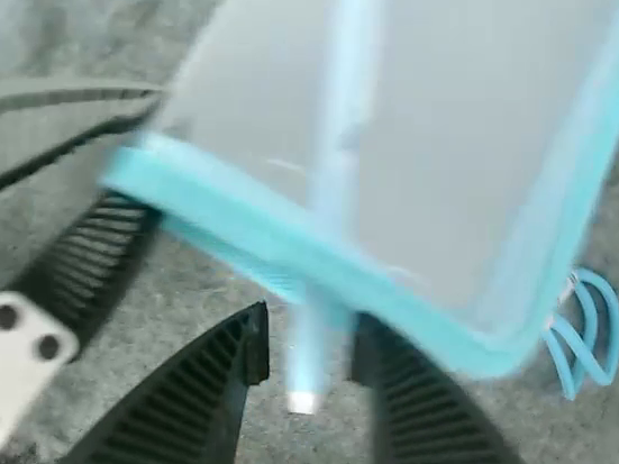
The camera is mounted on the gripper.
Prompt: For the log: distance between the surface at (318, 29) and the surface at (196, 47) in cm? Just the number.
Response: 5.3

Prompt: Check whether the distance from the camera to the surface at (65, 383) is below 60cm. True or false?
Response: True

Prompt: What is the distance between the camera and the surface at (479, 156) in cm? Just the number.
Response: 22.7

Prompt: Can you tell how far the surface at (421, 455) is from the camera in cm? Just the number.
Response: 8.3

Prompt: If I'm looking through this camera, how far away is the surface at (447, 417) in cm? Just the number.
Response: 9.2

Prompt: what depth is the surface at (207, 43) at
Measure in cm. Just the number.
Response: 21.6

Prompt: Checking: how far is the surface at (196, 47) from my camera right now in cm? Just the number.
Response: 21.9

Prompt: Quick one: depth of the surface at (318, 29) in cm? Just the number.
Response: 21.5

